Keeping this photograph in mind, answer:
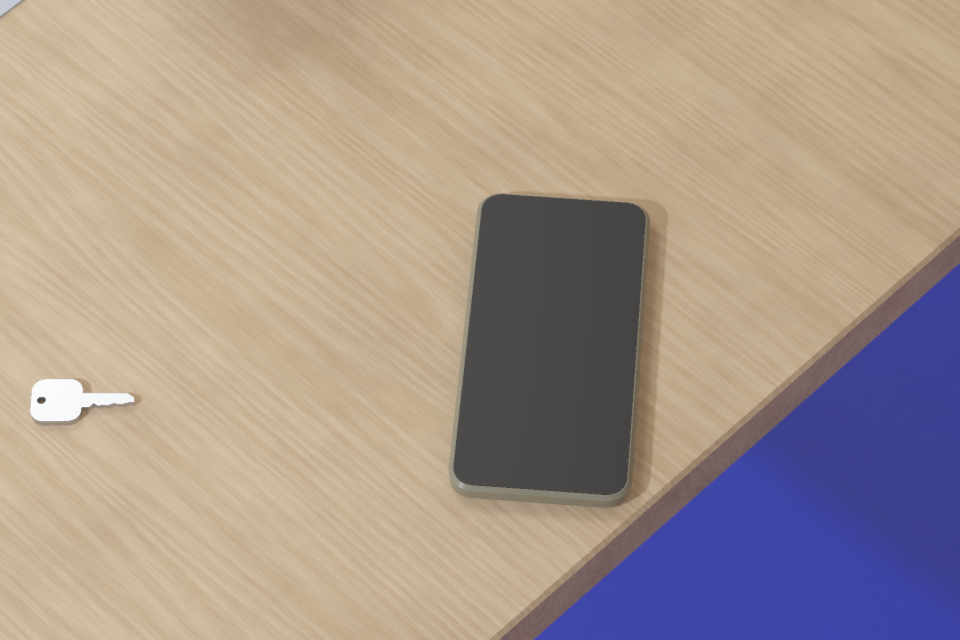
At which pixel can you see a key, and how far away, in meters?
(69, 402), 1.344 meters

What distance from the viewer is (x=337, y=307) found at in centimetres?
137.8

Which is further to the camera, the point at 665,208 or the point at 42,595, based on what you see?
the point at 665,208

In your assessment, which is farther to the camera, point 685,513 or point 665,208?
point 685,513

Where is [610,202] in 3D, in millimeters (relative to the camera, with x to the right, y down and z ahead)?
(57, -51, 1402)

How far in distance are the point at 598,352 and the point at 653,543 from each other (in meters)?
0.84

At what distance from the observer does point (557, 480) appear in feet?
4.32

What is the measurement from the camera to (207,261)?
139.3 centimetres

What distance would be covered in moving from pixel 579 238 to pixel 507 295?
0.04 m

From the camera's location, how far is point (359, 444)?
4.385 ft

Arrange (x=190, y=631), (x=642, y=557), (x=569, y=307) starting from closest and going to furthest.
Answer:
(x=190, y=631)
(x=569, y=307)
(x=642, y=557)

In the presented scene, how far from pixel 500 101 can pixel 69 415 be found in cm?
25.0

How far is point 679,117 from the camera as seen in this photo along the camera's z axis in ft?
4.73

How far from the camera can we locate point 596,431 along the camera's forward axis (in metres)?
1.33

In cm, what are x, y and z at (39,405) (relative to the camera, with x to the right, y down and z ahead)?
(-18.3, 3.6, 134.3)

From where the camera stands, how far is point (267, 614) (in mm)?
1288

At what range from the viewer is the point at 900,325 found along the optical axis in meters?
2.29

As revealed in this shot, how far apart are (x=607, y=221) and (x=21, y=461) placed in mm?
272
